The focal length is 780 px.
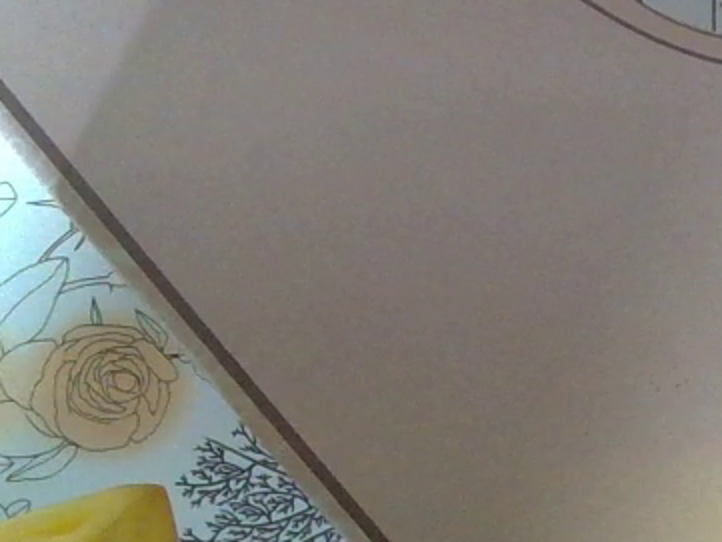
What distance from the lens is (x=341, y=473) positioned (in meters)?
0.088

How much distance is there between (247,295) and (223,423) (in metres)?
0.089

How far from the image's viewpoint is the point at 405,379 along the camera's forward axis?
0.088 m

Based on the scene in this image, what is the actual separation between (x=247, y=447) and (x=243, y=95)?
0.100 metres

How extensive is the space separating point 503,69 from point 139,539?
0.220 ft

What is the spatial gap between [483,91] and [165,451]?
113 millimetres

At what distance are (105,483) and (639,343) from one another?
12.1cm

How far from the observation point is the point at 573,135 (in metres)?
0.091

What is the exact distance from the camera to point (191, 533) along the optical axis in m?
0.169

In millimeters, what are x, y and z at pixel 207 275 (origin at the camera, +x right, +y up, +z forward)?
(-17, 0, 89)

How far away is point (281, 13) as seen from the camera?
90 mm

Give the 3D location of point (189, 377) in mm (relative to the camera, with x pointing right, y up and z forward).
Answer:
(-36, -22, 171)

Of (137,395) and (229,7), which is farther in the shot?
(137,395)

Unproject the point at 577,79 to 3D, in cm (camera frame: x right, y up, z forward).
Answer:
(2.6, 2.3, 9.2)

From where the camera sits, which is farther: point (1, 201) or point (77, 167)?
point (1, 201)

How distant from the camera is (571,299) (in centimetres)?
9.0

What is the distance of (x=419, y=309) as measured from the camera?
8.9 centimetres

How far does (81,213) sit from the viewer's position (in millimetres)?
89

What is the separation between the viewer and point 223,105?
0.292ft

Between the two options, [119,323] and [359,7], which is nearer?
[359,7]

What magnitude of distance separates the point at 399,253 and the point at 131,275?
30 millimetres
